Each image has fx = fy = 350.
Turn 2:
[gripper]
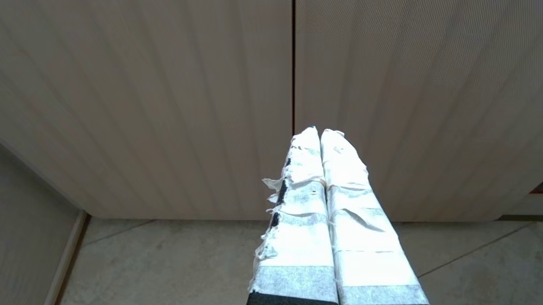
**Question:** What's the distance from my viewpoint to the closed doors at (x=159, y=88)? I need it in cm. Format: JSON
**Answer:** {"result_cm": 41.8}

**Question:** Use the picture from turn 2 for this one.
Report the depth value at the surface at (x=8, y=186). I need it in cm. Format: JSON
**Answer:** {"result_cm": 60.0}

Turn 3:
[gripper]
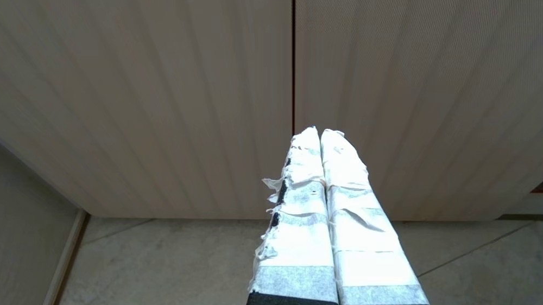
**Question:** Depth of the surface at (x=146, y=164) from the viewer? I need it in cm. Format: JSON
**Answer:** {"result_cm": 56.1}

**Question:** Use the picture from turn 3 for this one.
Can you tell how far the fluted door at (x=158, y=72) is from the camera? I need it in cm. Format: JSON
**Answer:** {"result_cm": 39.7}

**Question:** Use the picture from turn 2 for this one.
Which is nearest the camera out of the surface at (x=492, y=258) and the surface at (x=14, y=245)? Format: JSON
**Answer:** {"result": "surface at (x=14, y=245)"}

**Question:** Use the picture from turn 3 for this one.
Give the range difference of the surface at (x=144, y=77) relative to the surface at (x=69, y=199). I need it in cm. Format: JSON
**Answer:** {"result_cm": -29.4}

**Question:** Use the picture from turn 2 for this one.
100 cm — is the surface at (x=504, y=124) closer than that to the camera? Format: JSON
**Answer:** {"result": true}

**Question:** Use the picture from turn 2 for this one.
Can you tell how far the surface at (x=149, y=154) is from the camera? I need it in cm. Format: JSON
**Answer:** {"result_cm": 53.9}

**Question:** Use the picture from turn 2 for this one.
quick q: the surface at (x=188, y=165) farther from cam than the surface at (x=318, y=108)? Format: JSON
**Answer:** {"result": true}

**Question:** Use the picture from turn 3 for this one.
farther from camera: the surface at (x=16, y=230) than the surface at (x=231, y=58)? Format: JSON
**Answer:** {"result": true}

